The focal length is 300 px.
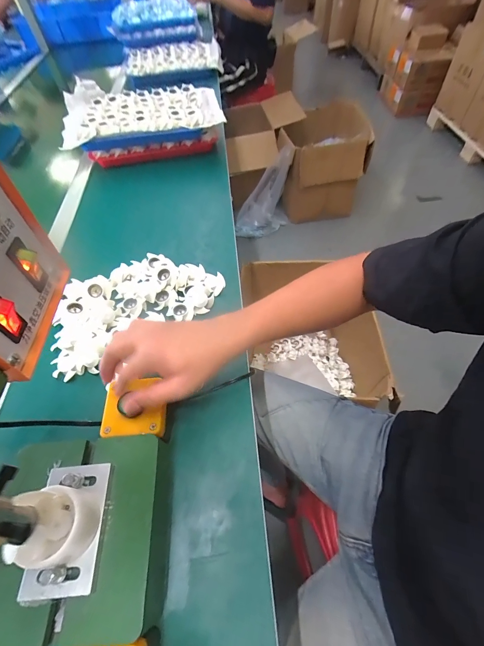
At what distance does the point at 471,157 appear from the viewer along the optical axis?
6.367 feet

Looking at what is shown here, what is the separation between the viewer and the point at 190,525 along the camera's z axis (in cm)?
32.5

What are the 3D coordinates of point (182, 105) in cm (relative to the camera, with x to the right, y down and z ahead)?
(-15.7, -56.8, 78.1)

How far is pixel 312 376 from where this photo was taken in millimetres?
1067

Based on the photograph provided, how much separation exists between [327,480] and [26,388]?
0.47 meters

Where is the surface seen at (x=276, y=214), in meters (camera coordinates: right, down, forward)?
(0.182, -0.579, 1.599)

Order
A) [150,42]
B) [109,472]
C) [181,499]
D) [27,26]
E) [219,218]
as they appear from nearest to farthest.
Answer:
[109,472], [181,499], [219,218], [150,42], [27,26]

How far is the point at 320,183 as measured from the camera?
150.8 centimetres

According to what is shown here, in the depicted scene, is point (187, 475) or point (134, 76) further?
point (134, 76)

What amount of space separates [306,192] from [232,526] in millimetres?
1556

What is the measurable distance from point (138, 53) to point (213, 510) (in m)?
1.58

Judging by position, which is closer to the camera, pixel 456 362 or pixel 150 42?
pixel 456 362

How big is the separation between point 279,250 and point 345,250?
43.0 cm

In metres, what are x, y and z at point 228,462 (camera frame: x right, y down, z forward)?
(-0.016, 0.166, 0.356)

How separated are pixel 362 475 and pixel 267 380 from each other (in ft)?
0.76

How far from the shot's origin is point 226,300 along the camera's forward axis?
3.874ft

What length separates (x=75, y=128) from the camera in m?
0.72

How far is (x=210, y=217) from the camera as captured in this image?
3.266ft

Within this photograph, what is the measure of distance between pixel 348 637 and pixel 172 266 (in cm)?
57.9

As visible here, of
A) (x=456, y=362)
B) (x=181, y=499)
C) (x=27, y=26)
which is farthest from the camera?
(x=27, y=26)

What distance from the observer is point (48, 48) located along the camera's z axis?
1498mm

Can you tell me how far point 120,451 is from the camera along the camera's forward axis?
0.32m
